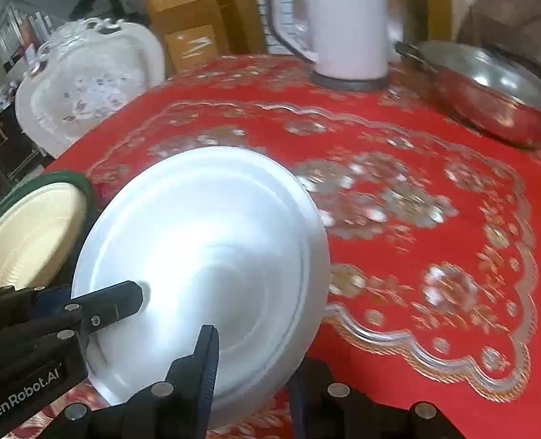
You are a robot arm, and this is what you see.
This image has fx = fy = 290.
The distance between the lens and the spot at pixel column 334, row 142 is 32.0 centimeters.
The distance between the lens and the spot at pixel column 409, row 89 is 42.0 centimeters.
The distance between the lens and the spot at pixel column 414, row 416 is 6.0 centimeters.
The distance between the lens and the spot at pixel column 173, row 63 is 115.8 centimeters.
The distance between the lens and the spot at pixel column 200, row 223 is 16.1 centimeters.
